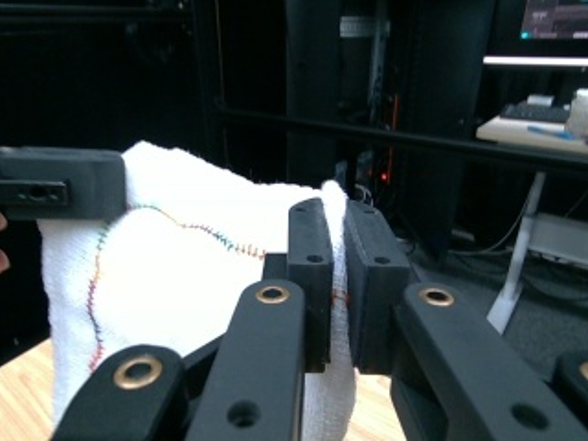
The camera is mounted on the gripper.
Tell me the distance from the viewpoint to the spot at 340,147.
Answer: 1.73 metres
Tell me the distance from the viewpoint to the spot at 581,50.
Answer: 1.18 metres
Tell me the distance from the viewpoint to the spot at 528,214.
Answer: 1.39 metres
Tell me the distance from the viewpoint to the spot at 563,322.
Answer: 1.45 metres
